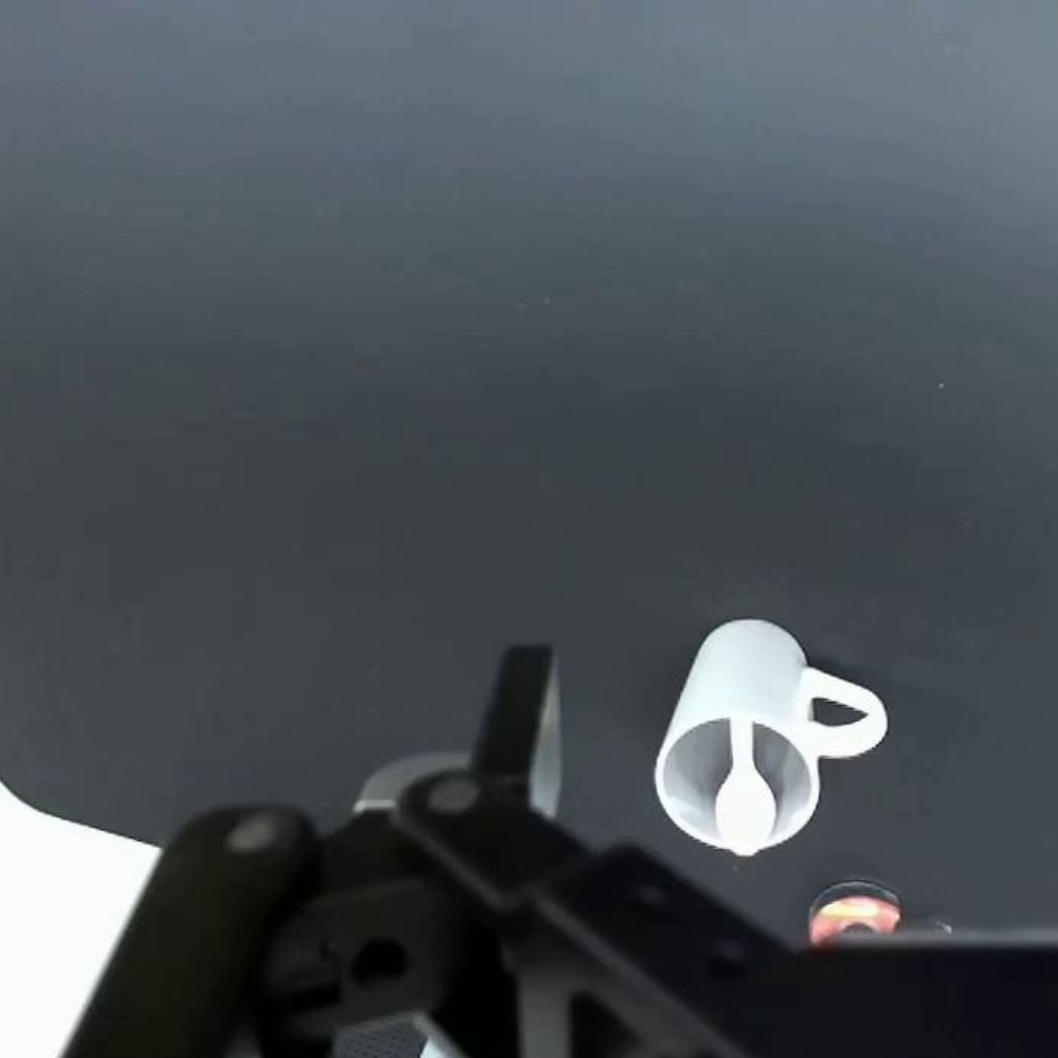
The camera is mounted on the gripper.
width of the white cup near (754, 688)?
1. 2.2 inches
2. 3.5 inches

2. 3.5 inches

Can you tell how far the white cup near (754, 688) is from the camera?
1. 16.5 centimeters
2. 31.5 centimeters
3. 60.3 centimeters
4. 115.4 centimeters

3. 60.3 centimeters

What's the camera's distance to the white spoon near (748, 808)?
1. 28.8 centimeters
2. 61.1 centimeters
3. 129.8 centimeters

2. 61.1 centimeters

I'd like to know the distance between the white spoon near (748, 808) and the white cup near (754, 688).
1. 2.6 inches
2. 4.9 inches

1. 2.6 inches

